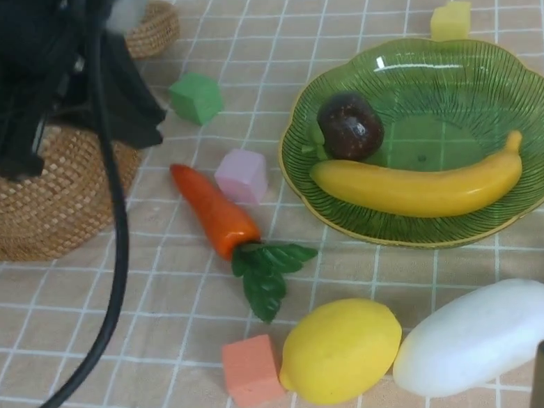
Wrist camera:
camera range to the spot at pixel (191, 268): 21.7 inches
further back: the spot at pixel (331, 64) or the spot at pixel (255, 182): The spot at pixel (331, 64)
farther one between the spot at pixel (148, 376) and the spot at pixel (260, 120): The spot at pixel (260, 120)
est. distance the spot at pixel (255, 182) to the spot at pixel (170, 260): 4.0 inches
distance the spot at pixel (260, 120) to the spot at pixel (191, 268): 7.1 inches
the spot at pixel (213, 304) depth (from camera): 20.6 inches
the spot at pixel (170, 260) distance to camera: 22.1 inches
